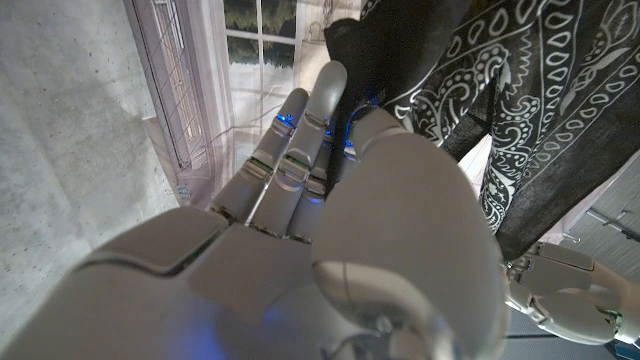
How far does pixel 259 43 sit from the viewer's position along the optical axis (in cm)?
55.5

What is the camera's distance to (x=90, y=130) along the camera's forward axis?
544 millimetres

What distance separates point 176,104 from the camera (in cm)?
61.1

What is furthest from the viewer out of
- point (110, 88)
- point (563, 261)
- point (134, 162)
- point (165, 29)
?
point (134, 162)

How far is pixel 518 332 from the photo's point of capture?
4.700ft

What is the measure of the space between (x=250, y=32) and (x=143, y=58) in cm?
26.6

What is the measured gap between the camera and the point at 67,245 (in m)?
0.513

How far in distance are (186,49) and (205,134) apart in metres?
0.210

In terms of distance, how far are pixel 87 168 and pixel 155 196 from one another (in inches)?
12.74

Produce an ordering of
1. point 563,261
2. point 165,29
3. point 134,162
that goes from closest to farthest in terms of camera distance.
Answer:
point 563,261 → point 165,29 → point 134,162

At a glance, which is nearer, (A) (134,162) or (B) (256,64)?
(B) (256,64)

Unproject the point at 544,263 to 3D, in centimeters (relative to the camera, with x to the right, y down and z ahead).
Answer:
(27.7, 8.7, 27.9)

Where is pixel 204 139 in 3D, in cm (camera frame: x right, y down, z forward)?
(-36.7, -13.8, 68.4)

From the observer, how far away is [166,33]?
0.519 m

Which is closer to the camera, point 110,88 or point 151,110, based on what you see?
point 110,88

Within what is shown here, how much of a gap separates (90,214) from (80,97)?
0.863 ft

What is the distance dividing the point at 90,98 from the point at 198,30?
0.988 feet

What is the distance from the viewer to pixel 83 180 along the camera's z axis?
0.539 metres

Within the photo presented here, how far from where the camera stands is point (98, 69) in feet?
1.804

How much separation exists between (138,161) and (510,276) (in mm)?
980

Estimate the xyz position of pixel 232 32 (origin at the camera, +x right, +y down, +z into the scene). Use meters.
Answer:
(-0.221, -0.348, 0.538)

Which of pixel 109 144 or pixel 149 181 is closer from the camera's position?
pixel 109 144

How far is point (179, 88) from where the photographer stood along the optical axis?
1.934 ft
